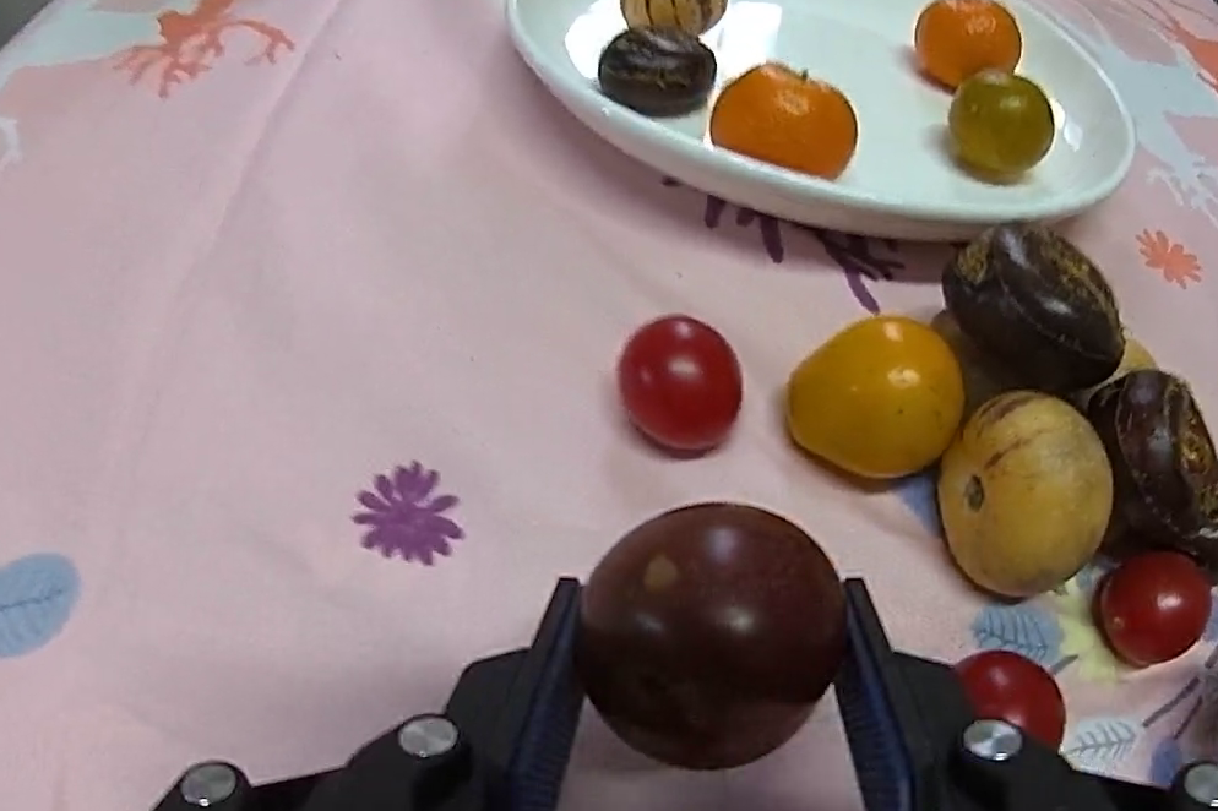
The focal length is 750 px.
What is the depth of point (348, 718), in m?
0.133
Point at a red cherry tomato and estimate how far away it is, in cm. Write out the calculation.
Location: (677, 370)
Endpoints: (680, 316), (680, 451)
Apparent size = 451 − 316 = 135 px
Physical size ≈ 3.1 cm
Depth = focal length × physical size / apparent size = 750 × 3.1 / 135 = 17.2 cm
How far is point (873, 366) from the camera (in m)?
0.166
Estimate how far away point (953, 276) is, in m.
0.173
